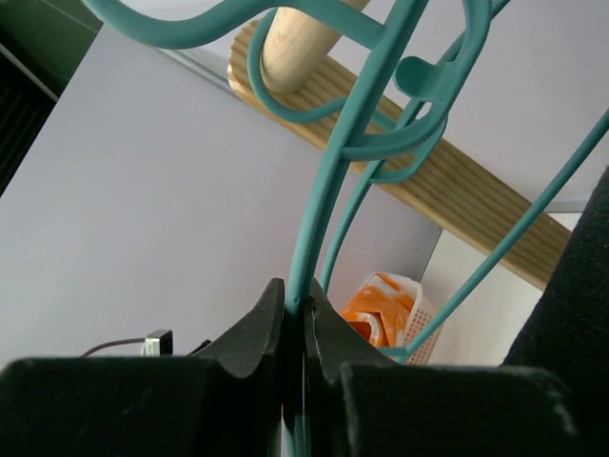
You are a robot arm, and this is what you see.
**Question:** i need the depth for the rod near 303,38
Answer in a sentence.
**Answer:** The camera is separated from the rod near 303,38 by 0.155 m.

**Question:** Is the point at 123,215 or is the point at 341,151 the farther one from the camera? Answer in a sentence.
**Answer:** Ranking the point at 123,215 and the point at 341,151 by depth, the farther comes out as the point at 123,215.

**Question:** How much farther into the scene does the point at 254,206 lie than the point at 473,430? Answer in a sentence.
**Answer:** Compared with the point at 473,430, the point at 254,206 is farther from the lens by 0.869 m.

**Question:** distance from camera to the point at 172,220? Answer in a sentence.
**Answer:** The camera sees the point at 172,220 at a depth of 0.847 m.

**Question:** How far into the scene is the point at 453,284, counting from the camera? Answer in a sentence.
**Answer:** The point at 453,284 sits 0.830 m from the camera.

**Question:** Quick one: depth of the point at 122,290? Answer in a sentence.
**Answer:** The scene depth at the point at 122,290 is 0.826 m.

